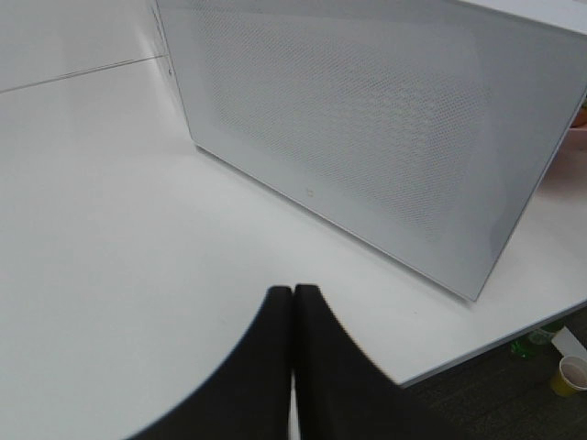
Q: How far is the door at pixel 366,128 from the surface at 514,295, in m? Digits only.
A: 0.21
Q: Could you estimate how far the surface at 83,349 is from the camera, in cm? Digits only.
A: 38
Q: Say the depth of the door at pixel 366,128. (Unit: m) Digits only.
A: 0.34
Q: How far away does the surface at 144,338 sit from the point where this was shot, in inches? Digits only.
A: 15
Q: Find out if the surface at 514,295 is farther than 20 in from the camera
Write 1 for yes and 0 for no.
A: 0
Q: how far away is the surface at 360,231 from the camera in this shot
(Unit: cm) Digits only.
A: 43
